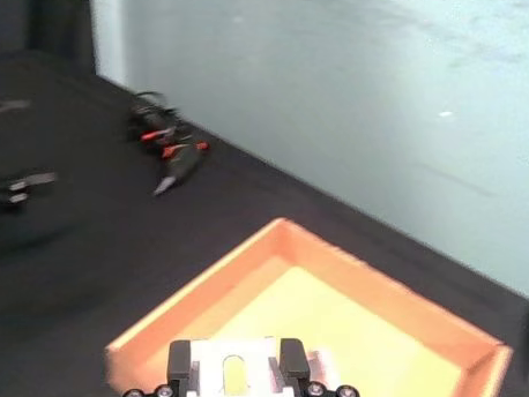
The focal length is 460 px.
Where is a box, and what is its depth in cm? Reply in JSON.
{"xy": [426, 372], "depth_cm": 34.8}
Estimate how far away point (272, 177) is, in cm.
54.3
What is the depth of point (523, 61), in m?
0.573
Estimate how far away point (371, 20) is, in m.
0.680
